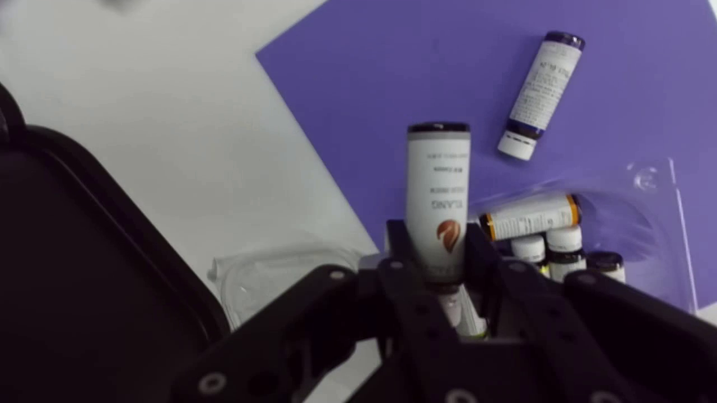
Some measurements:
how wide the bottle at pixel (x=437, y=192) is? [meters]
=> 0.02
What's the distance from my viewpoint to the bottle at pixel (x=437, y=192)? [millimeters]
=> 145
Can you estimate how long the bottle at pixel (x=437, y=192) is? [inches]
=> 2
